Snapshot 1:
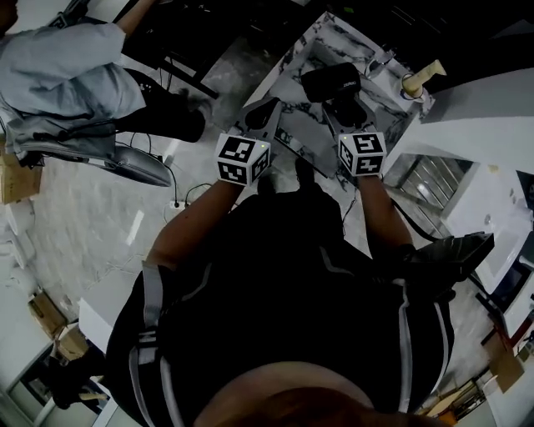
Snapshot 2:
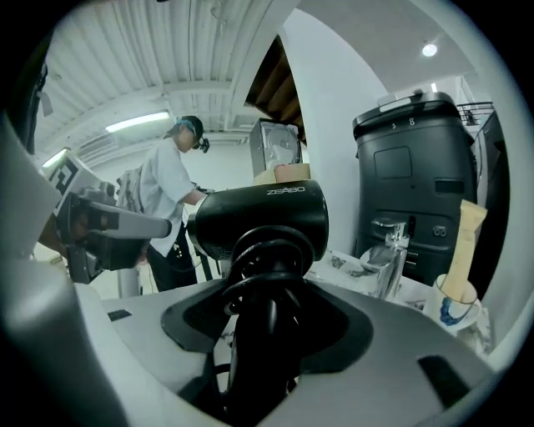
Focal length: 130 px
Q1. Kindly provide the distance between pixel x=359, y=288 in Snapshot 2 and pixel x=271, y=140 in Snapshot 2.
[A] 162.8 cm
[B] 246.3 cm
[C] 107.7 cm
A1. A

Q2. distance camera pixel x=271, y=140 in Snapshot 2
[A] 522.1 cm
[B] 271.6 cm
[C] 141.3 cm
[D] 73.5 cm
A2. C

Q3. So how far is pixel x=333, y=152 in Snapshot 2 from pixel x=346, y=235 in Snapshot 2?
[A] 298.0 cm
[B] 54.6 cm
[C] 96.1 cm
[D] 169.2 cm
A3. B

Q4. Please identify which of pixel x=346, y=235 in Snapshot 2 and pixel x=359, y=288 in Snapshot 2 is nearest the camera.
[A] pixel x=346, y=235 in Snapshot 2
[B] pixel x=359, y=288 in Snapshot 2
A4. B

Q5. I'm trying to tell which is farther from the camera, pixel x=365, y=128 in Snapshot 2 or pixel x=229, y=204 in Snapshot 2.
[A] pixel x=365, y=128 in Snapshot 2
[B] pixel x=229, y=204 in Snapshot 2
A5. A

